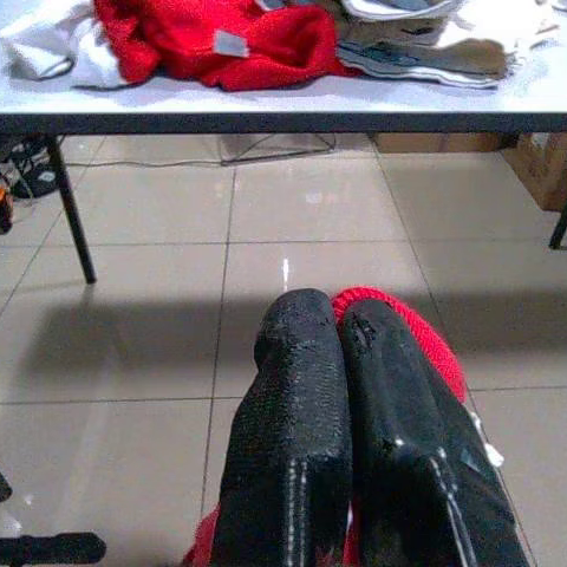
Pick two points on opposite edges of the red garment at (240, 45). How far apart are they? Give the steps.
Physical size ≈ 18.2 cm
Edges: (111, 45), (336, 45)
Size in pixels = 336 - 111 = 225 px
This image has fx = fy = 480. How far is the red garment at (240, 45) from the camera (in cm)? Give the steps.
Distance from the camera = focal length * physical size / size in pixels = 480 * 18.2 / 225 = 38.8 cm
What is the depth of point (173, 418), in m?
0.97
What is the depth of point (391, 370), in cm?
6.8
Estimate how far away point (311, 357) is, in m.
0.07
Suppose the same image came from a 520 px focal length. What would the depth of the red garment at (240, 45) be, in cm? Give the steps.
Distance from the camera = focal length * physical size / size in pixels = 520 * 18.2 / 225 = 42.1 cm
